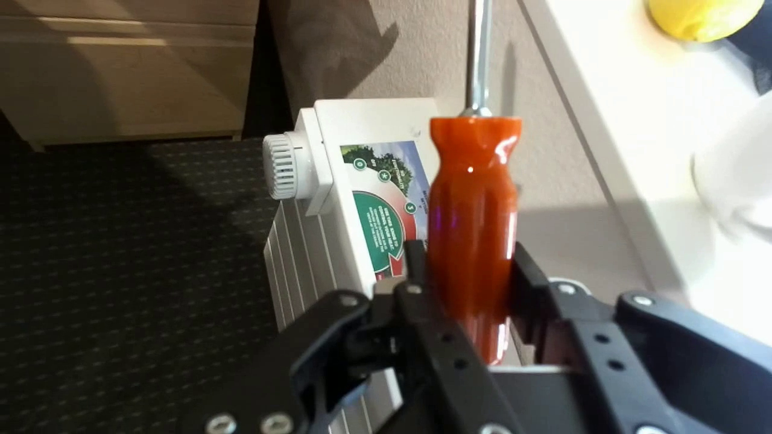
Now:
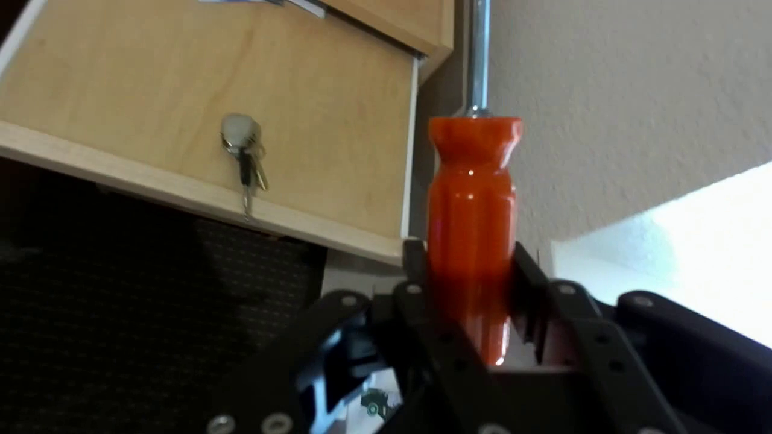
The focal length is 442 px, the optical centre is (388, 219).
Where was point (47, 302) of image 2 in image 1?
[33, 271]
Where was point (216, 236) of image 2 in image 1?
[176, 155]
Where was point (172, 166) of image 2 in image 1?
out of view
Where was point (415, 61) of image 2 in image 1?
out of view
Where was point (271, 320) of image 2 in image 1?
[268, 217]
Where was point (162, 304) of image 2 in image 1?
[151, 235]
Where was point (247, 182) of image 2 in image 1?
out of view
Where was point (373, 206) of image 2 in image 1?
out of view
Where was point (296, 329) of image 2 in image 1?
on the gripper
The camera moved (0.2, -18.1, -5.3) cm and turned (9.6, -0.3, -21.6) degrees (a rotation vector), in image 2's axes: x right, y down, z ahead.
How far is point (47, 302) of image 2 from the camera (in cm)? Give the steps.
Match in image 1: (33, 271)
Lens distortion: small
Without the rotation = (33, 271) rotated by (-9.6, 0.3, 21.6) degrees = (26, 209)
Shift in y = 209 - 302 = -93 px
Pixels from centre = 209 - 219 = -10 px
Depth = (focal length · move down - pixels from centre · move ahead) / shift = (442 · (-18.1) - (-10) · (-5.3)) / (-93) = (-8000.2 - 53) / (-93) = -8053.2 / (-93) = 86.6 cm
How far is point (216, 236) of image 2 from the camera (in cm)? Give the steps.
Match in image 1: (176, 155)
Lens distortion: small
Without the rotation = (176, 155) rotated by (-9.6, 0.3, 21.6) degrees = (208, 157)
Shift in y = 157 - 236 = -79 px
Pixels from centre = 157 - 219 = -62 px
Depth = (focal length · move down - pixels from centre · move ahead) / shift = (442 · (-18.1) - (-62) · (-5.3)) / (-79) = (-8000.2 - 328.6) / (-79) = -8328.8 / (-79) = 105.4 cm
